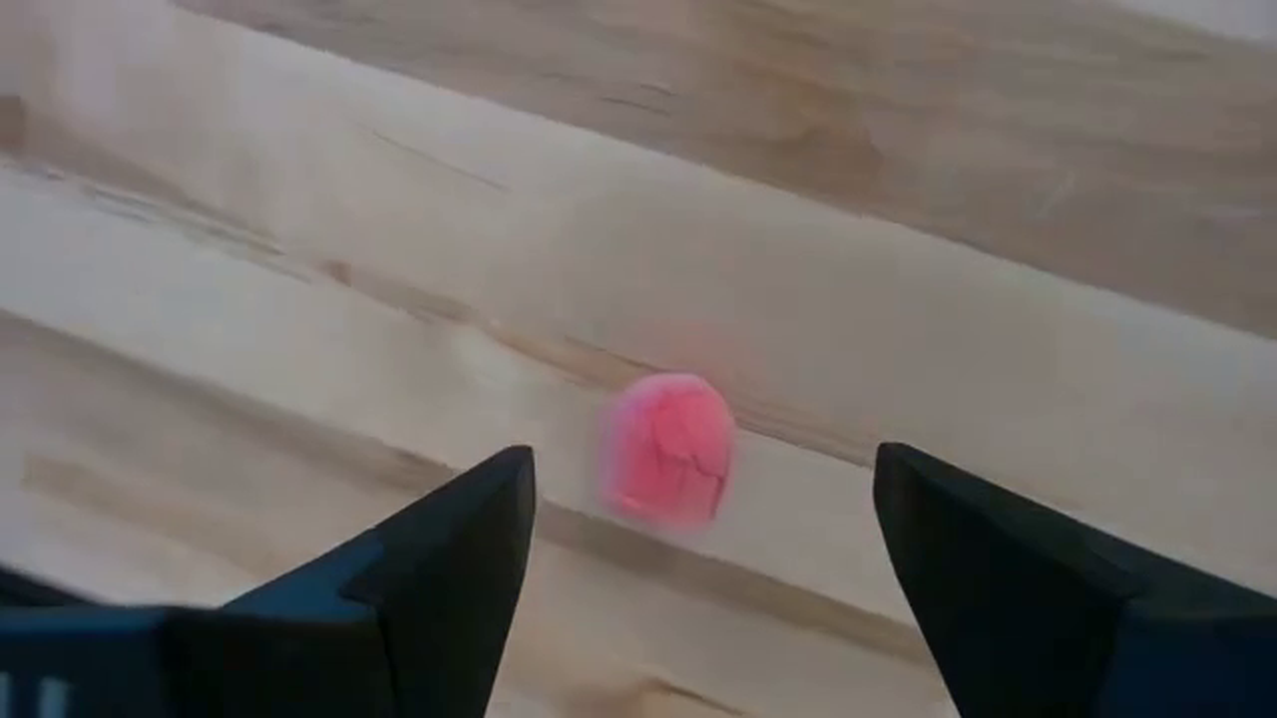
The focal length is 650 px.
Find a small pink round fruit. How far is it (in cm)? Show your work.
Pixel: (671, 425)
Endpoints: (606, 442), (731, 455)
Size in the image = sqrt((731 - 606)^2 + (455 - 442)^2) = 126 px
Actual size: about 3.0 cm
Distance from the camera = focal length * actual size / size in the image = 650 * 3.0 / 126 = 15.5 cm
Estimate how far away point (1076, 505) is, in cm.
14.2
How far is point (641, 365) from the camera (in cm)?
14.9
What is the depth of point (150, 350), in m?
0.175
